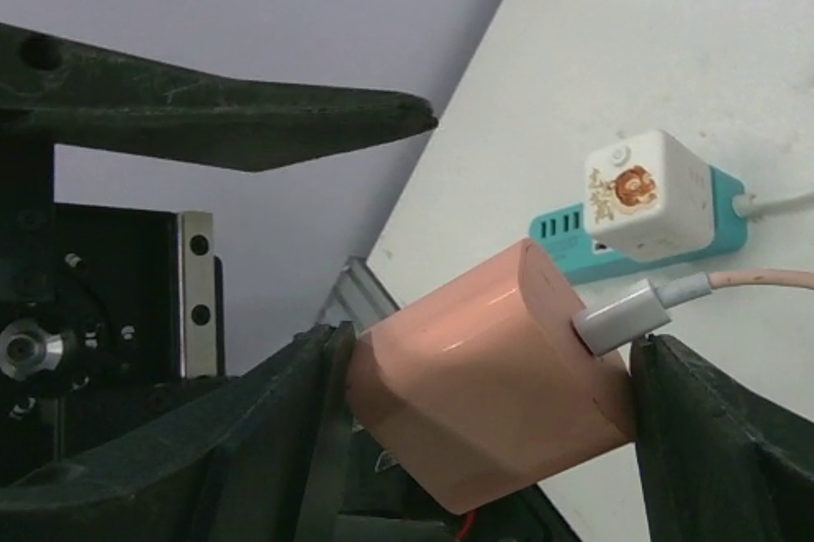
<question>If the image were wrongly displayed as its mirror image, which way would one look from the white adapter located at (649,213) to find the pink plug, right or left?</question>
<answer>Right.</answer>
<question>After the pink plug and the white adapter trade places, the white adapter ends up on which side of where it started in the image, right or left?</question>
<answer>Left.</answer>
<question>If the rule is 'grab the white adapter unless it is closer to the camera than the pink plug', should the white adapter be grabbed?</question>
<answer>Yes.</answer>
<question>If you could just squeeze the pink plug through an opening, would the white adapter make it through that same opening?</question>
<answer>No.</answer>
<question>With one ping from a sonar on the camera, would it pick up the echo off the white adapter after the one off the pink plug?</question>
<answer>Yes.</answer>
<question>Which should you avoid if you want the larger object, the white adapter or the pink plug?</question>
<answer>The pink plug.</answer>
